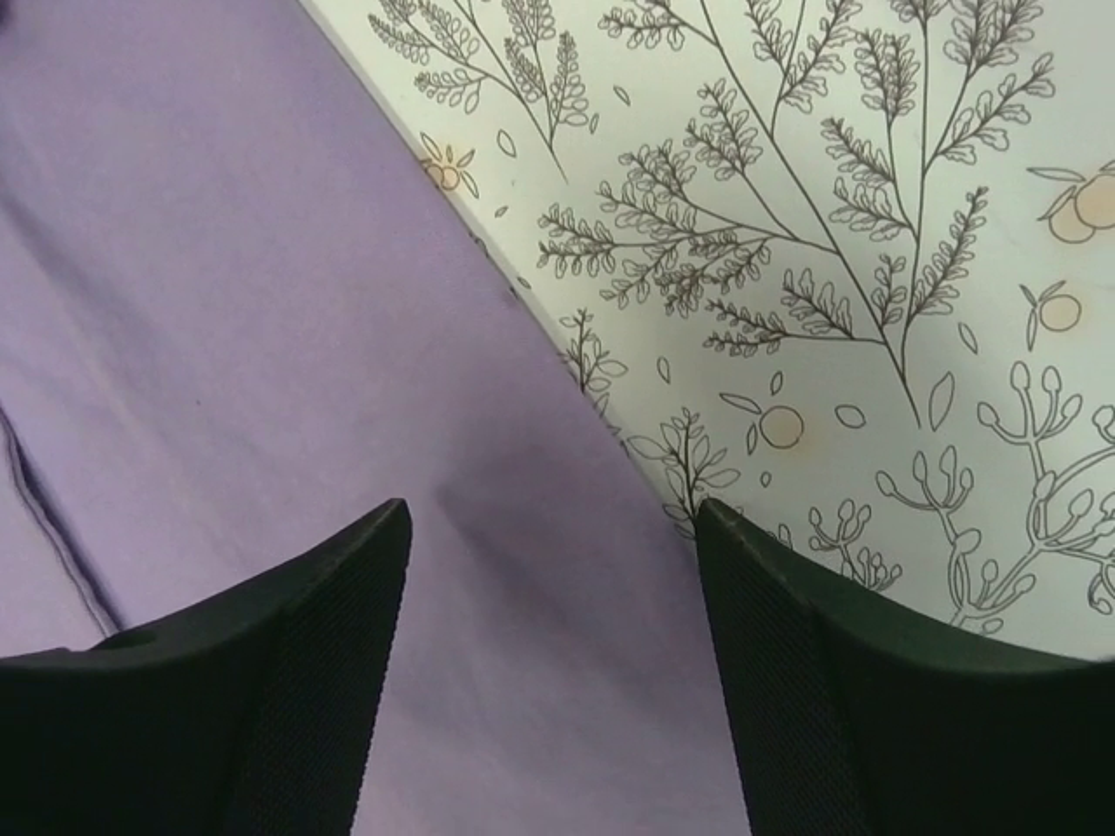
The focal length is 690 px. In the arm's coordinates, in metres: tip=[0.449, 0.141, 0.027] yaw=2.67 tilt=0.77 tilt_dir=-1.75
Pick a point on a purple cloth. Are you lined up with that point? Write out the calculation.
Purple cloth: at (272, 343)
Spot straight below the gripper: (561, 504)
Offset right in the picture: about -0.075 m
Offset up in the picture: about 0.036 m
Picture right, in the arm's axes = (cos(yaw), sin(yaw)) = (cos(2.67), sin(2.67)) = (-0.891, 0.454)
Picture up, in the arm's axes = (-sin(yaw), cos(yaw)) = (-0.454, -0.891)
Move = offset right * picture right + offset up * picture up = -0.075 * (-0.891, 0.454) + 0.036 * (-0.454, -0.891) = (0.050, -0.066) m
Goal = tip + move = (0.449, 0.141) + (0.050, -0.066) = (0.499, 0.075) m
Length of the move = sqrt(0.050^2 + (-0.066)^2) = 0.083 m
Lined up (within 0.02 m)? 0.083 >= 0.02, so no
